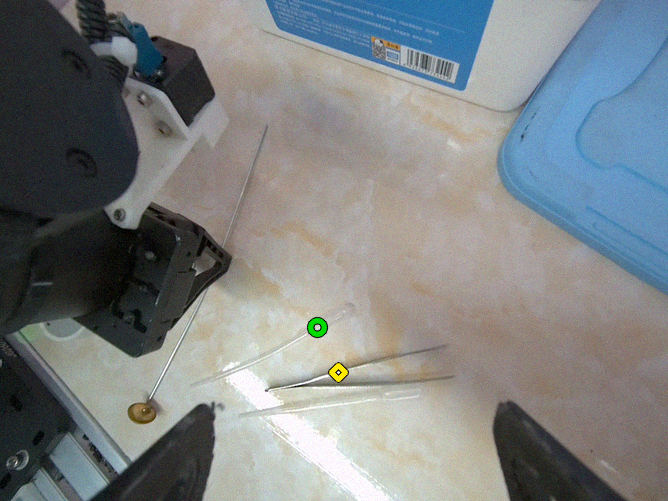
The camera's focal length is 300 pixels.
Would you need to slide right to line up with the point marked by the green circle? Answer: no
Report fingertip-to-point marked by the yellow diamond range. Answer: about 130 mm
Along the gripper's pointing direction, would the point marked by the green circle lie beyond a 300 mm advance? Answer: no
